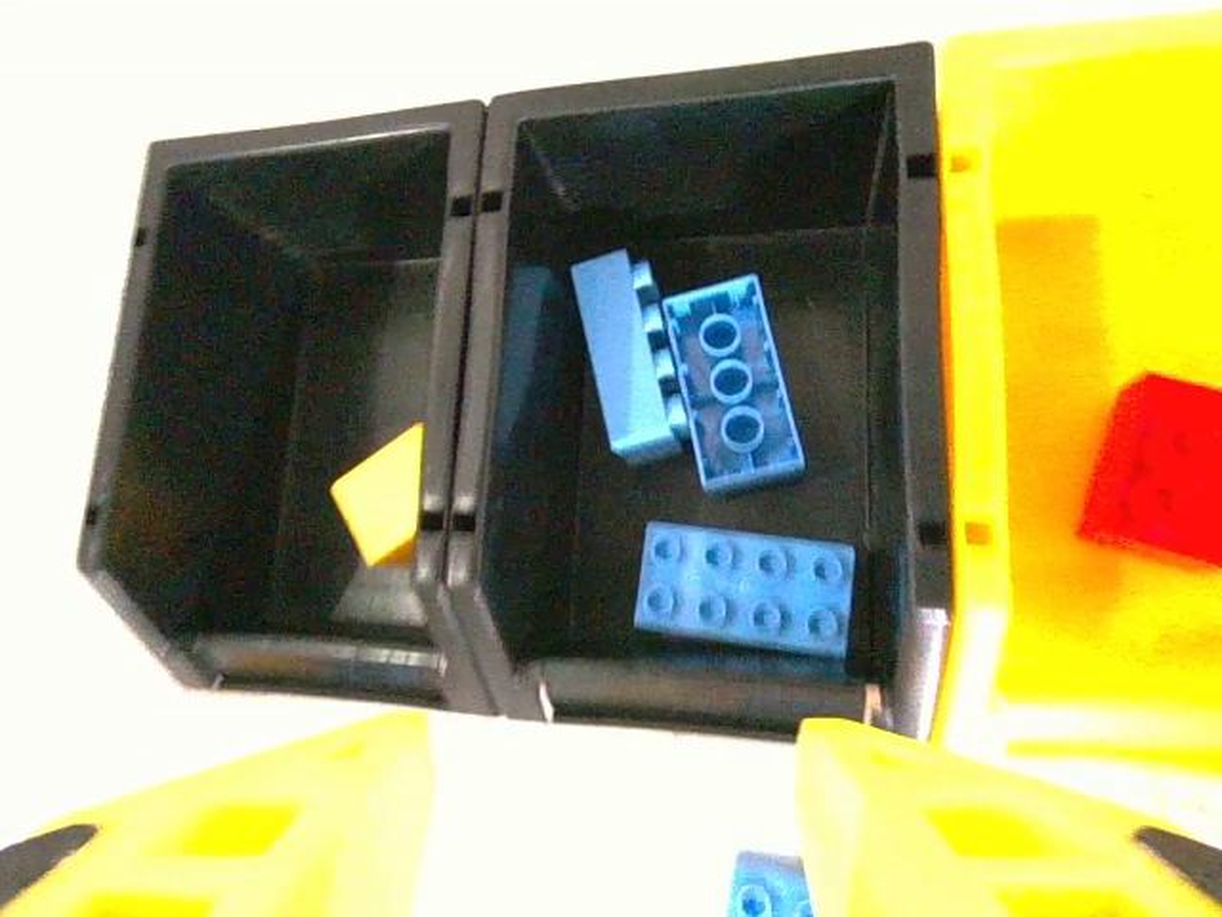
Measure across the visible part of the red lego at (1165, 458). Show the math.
Real size ≈ 4.9 cm
Edges: (1148, 553), (1180, 380)
Apparent size = √((1180 - 1148)² + (553 - 380)²) = 176 px
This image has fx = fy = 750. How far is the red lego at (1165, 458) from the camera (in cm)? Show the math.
Distance from the camera = focal length · real size / apparent size = 750 · 4.9 / 176 = 20.9 cm
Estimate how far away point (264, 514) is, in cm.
28.6
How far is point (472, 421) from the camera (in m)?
0.198
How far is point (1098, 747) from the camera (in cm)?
18.5
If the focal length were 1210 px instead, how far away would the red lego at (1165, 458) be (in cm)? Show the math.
Distance from the camera = focal length · real size / apparent size = 1210 · 4.9 / 176 = 33.7 cm
